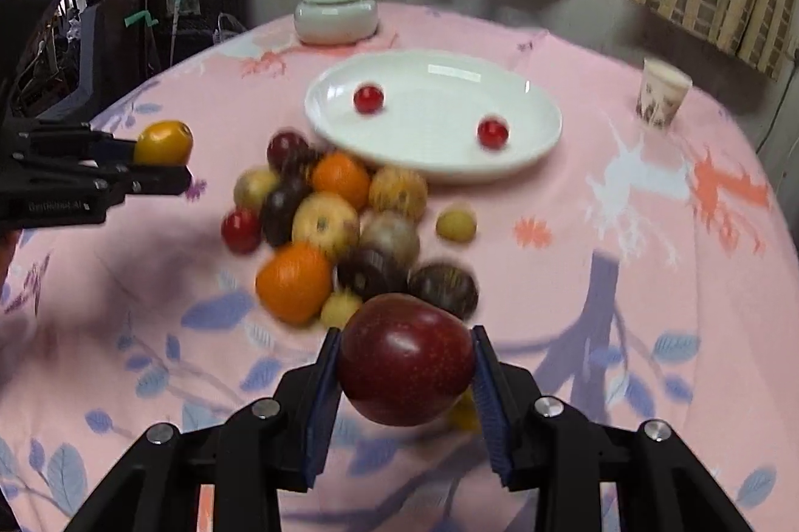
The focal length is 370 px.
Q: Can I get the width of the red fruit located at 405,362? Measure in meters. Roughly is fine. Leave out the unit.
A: 0.04
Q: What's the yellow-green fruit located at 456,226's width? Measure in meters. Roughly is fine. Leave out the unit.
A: 0.03
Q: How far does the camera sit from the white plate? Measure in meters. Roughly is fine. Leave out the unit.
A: 0.40
